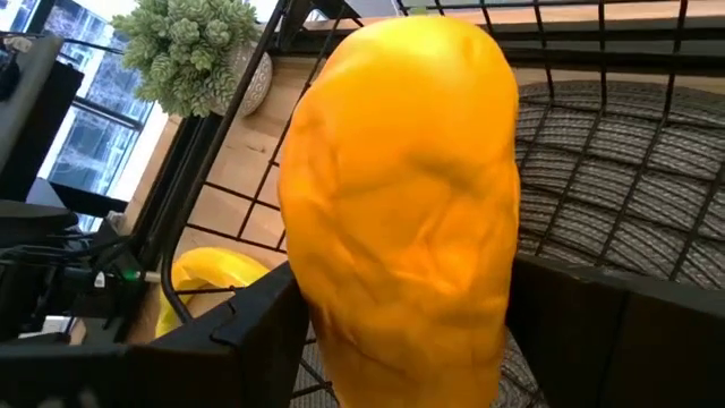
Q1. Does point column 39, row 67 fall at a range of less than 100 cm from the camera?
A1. yes

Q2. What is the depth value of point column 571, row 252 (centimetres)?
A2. around 19.7 cm

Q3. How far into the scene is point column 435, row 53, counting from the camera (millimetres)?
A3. around 70 mm

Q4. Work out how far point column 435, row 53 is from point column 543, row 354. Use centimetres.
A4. around 6.8 cm

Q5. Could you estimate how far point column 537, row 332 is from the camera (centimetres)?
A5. around 8.4 cm

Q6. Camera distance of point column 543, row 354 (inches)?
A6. around 3.2 in

